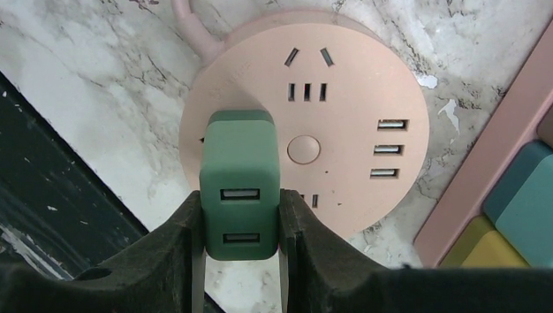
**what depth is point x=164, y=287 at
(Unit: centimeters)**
6.4 cm.

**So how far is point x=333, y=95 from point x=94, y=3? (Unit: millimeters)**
106 mm.

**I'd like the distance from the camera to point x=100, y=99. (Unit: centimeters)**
17.7 cm.

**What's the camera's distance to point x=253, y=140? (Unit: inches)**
5.2 in.

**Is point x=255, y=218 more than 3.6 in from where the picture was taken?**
Yes.

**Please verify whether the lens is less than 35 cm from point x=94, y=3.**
Yes.

